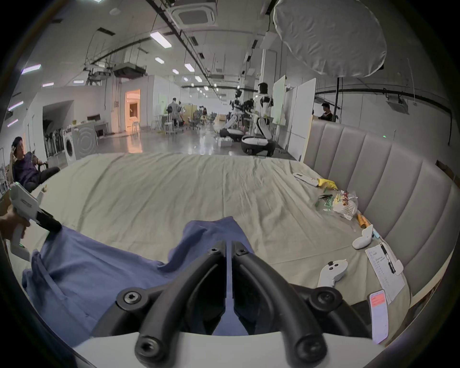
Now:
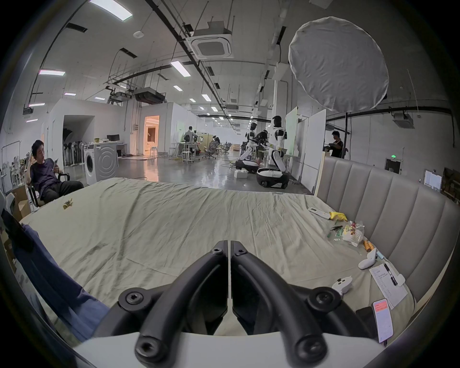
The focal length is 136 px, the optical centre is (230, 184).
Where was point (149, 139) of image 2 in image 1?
[131, 115]
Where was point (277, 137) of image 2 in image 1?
[263, 104]
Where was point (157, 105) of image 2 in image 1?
[138, 80]
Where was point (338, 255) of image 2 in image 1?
[329, 229]
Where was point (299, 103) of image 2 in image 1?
[288, 73]
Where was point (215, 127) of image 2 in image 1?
[200, 98]
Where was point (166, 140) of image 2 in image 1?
[149, 114]
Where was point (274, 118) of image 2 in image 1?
[260, 84]
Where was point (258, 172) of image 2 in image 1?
[242, 140]
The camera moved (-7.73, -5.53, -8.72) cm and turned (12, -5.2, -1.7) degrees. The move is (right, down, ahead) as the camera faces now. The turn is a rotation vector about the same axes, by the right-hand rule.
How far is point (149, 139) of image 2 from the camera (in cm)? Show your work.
Match in image 1: (131, 115)
Lens distortion: too large to triangulate
Estimated depth ≈ 622.6 cm
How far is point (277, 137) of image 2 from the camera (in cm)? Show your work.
Match in image 1: (263, 104)
Lens distortion: too large to triangulate
Estimated depth ≈ 253.0 cm
